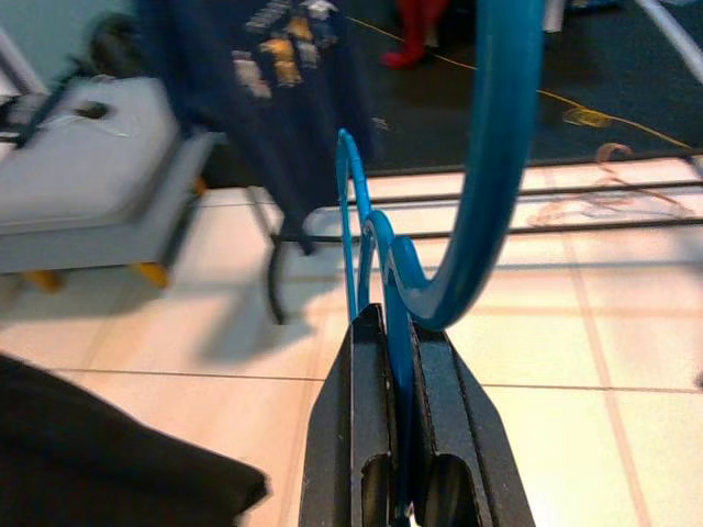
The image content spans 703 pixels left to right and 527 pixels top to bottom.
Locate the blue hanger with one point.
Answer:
(482, 198)

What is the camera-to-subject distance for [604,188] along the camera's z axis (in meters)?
1.029

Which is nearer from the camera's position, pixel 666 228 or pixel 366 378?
pixel 366 378

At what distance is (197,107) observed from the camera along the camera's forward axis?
572 millimetres

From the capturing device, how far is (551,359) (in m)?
0.804

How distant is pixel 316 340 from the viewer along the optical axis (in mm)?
908

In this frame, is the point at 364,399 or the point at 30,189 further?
the point at 30,189

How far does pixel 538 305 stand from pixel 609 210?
1.025 ft

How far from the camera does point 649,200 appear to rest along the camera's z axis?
3.257 feet

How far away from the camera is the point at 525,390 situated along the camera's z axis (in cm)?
77.7

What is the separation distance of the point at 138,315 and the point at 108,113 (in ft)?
1.515

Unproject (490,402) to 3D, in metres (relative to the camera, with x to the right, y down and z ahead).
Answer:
(0.023, 0.024, 0.074)

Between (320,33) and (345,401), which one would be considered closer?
(345,401)

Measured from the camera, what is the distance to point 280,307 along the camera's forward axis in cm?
93.6

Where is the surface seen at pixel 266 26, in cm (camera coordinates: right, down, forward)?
(-10.9, -30.1, 58.5)

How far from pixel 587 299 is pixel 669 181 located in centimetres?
39.8

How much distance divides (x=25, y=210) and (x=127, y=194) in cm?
18.6

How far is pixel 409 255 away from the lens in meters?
0.082
